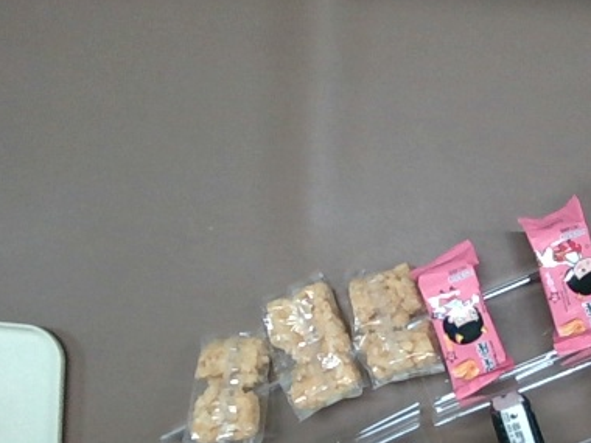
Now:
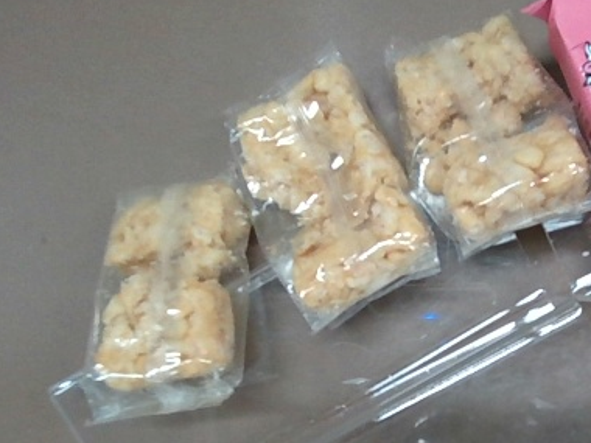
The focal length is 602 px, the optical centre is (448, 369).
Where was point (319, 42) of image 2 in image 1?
[312, 262]
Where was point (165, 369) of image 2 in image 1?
[226, 435]
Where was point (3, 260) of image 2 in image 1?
[134, 364]
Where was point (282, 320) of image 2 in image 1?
[283, 406]
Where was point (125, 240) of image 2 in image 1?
[205, 365]
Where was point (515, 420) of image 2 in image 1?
out of view
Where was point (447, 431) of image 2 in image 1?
out of view
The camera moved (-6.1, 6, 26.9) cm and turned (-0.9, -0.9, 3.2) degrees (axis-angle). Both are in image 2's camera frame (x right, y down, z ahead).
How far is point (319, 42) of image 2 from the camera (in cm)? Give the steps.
Same point in image 1: (312, 262)
Lens distortion: small
Corrected for the turn = (312, 262) rotated by (0.9, 0.9, -3.2) degrees = (316, 260)
Disparity in y = 260 − 42 = 218 px
Pixels from centre = 260 − 369 = -109 px
Depth = (focal length × move down − pixels from centre × move ahead) / disparity = (602 × 6 − (-109) × 26.9) / 218 = (3612 − (-2932.1)) / 218 = 6544.1 / 218 = 30.0 cm
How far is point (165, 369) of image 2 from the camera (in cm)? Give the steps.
Same point in image 1: (226, 435)
Lens distortion: small
Corrected for the turn = (226, 435) rotated by (0.9, 0.9, -3.2) degrees = (241, 437)
Disparity in x = 241 − 165 = 76 px
Pixels from centre = 241 − 448 = -207 px
Depth = (focal length × move right − pixels from centre × move ahead) / disparity = (602 × (-6.1) − (-207) × 26.9) / 76 = (-3672.2 − (-5568.3)) / 76 = 1896.1 / 76 = 24.9 cm
